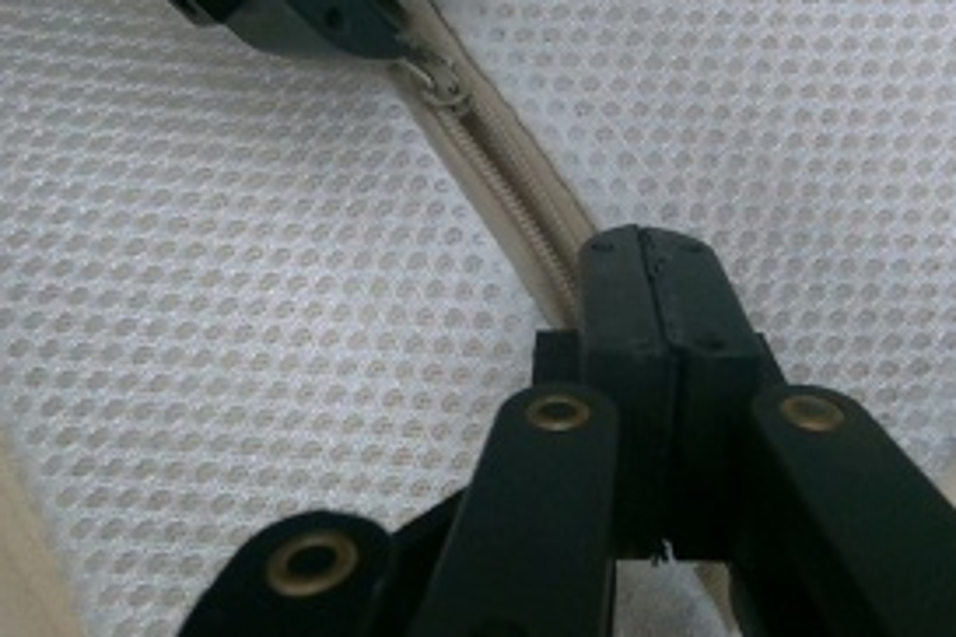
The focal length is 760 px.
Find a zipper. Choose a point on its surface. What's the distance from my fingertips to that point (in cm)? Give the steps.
Where the fingertips would meet: at (633, 292), depth ≈ 11.2 cm
Zipper: at (499, 166), depth ≈ 11.8 cm
Ahead = object depth - fingertip depth = 11.8 - 11.2 = 0.6 cm
Right of the fingertips ≈ -2.0 cm
Down from the fingertips ≈ -1.9 cm
Total distance = √(ahead² + right² + down²) = √(0.6² + (-2.0)² + (-1.9)²) = 2.8 cm
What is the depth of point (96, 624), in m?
0.091
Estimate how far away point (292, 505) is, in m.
0.091
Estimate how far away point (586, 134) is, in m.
0.120
